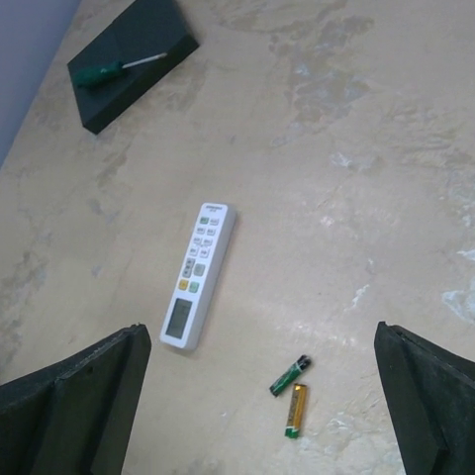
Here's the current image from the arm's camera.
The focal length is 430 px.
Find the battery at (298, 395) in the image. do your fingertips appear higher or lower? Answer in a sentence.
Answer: In the image, the fingertips appear higher than the battery at (298, 395).
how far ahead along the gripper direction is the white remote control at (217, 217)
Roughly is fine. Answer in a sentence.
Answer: The forward offset of the white remote control from the gripper's fingertips along the gripper's pointing direction is 240 mm.
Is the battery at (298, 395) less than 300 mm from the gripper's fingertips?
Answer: yes
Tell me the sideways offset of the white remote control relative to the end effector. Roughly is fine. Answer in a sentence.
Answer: In the left-right direction, the white remote control is displaced from the claw by 49 mm to the left.
